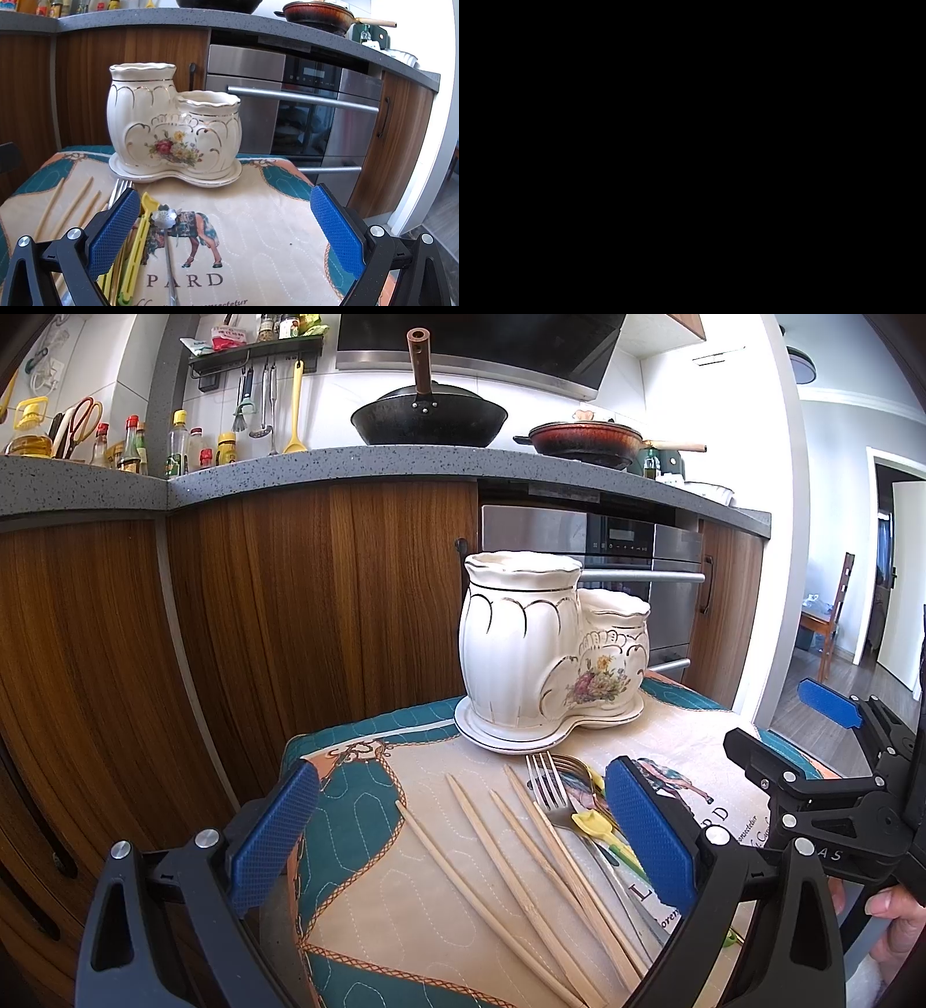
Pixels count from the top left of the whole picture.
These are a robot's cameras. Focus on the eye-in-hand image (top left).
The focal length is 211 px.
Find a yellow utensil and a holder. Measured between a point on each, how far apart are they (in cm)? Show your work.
Yellow utensil: at (138, 245), depth: about 15.9 cm
Holder: at (174, 126), depth: about 23.3 cm
Offset in the image plane: about 11.1 cm
Depth offset = 23.3 - 15.9 = 7.4 cm
Total distance = sqrt(offset in the image plane^2 + depth offset^2) = sqrt(11.1^2 + 7.4^2) = 13.3 cm
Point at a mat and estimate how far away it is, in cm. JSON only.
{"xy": [276, 262], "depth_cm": 16.1}
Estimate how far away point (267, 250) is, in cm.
17.6
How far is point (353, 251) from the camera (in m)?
0.06
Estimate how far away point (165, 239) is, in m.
0.18
